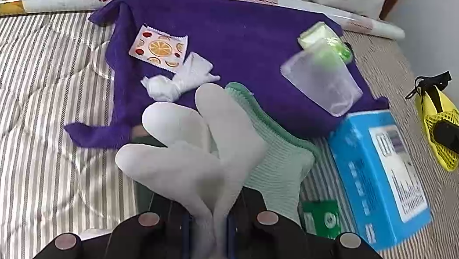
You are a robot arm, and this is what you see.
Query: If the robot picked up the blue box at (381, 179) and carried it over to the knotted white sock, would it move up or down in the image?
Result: up
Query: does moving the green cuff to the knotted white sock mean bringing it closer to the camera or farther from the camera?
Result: farther
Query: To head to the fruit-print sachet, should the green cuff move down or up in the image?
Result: up
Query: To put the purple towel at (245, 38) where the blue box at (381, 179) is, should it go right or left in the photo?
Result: right
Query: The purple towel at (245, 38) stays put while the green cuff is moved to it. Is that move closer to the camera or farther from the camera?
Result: farther
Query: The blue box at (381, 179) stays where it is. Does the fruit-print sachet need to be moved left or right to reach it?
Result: right
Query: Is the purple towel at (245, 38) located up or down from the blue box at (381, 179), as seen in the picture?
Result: up
